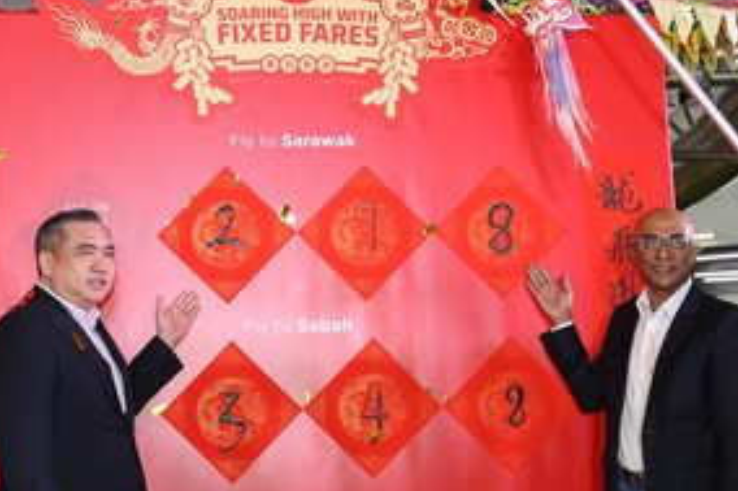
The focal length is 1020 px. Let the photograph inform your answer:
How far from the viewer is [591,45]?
9.74 feet

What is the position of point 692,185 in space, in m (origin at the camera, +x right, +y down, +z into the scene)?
(1.92, -0.35, 6.34)

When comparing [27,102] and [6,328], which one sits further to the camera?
[27,102]

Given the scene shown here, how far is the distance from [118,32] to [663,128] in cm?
154

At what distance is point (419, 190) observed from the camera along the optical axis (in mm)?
2877

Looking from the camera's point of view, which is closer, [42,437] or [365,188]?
[42,437]

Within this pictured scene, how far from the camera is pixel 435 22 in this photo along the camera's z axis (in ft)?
9.55

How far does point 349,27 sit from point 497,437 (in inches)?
47.6

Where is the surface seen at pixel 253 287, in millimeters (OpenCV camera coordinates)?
(-322, 115, 2812)

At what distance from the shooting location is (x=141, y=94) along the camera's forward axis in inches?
110

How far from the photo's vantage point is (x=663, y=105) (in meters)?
2.98

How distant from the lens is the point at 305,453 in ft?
9.17

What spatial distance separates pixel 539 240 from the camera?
9.52 ft

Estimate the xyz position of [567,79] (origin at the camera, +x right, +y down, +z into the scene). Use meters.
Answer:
(0.53, -0.45, 2.84)

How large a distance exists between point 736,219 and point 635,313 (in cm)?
543

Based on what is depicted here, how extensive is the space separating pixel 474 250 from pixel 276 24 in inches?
32.7

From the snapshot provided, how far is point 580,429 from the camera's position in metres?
2.87

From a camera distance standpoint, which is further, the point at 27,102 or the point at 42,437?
the point at 27,102

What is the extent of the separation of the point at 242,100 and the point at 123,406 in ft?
3.02

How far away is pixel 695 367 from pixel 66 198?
1.65 m

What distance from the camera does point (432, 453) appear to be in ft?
9.28
